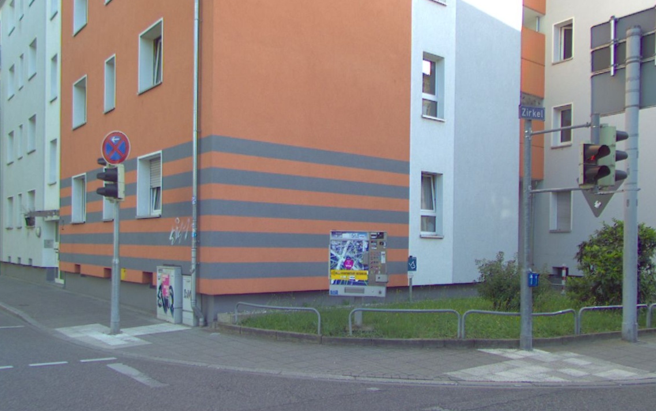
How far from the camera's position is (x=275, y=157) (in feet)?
36.8

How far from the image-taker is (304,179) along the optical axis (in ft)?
38.5

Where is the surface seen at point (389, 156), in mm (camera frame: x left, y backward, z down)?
(-1358, -13407, -1062)

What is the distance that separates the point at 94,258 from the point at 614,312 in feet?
39.9

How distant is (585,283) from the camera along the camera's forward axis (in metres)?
12.9

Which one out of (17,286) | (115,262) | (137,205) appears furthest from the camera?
(17,286)

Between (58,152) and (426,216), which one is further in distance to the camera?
(58,152)

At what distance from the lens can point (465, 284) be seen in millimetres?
15447

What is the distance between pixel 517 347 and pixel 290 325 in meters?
3.47

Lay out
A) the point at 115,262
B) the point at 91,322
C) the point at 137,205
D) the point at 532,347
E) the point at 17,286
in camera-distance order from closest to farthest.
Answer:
1. the point at 532,347
2. the point at 91,322
3. the point at 137,205
4. the point at 115,262
5. the point at 17,286

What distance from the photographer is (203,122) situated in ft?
34.6

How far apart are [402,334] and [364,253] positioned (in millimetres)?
1338

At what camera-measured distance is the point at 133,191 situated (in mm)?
12956

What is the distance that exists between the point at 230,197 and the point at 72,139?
8.62 meters

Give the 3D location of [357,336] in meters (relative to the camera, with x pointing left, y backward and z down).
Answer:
(-0.45, -8.99, 1.96)

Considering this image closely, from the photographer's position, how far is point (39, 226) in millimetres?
19054

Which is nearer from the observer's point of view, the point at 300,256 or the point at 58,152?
the point at 300,256

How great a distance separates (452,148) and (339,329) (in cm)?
715

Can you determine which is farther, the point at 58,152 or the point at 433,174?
the point at 58,152

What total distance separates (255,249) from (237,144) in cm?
195

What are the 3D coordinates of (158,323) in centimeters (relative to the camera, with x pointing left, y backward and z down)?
(322, -1049, 216)

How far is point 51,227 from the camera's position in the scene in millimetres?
19187

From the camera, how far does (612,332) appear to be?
1022 centimetres
